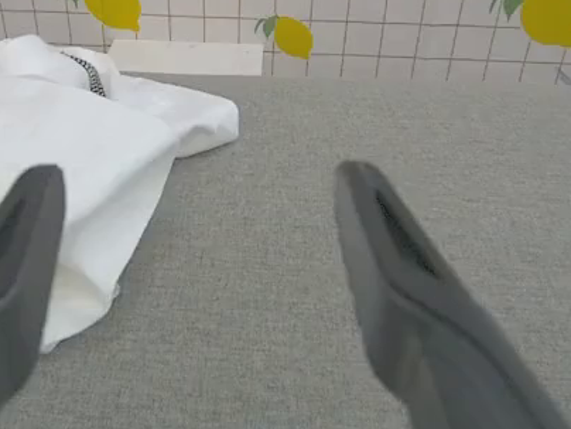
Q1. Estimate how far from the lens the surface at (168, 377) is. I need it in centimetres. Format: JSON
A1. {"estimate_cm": 26}

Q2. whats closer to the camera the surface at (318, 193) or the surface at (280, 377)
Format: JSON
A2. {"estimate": "surface at (280, 377)"}

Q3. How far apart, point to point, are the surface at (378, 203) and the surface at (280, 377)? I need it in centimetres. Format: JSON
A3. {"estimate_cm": 18}

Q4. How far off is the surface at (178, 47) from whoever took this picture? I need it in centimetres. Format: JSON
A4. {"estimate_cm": 95}

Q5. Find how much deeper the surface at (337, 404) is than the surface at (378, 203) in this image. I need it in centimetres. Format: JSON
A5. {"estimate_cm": 16}

